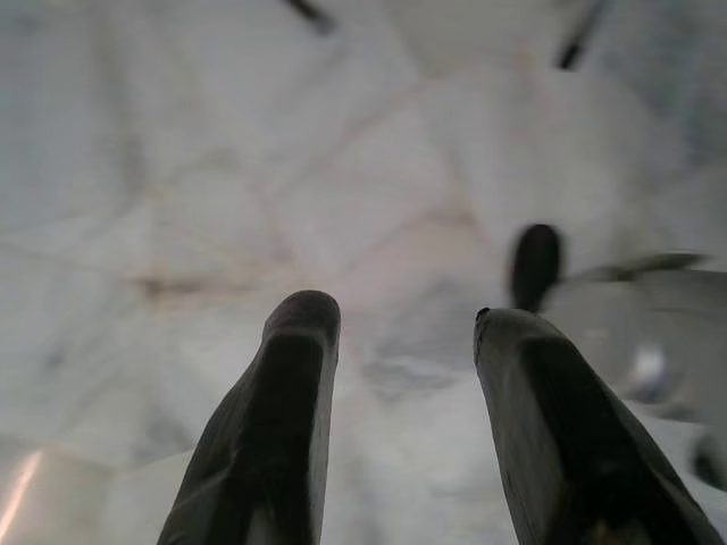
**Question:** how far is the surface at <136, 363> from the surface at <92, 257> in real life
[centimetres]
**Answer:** Approximately 19.9 cm

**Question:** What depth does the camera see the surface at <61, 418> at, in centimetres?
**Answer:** Approximately 81.4 cm

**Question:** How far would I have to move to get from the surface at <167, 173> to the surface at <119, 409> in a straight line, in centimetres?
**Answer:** Approximately 41.1 cm

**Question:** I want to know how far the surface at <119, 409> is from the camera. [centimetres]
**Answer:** Approximately 79.2 cm

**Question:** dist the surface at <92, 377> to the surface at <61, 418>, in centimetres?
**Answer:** Approximately 10.1 cm

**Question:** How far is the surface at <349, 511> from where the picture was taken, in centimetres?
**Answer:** Approximately 71.2 cm

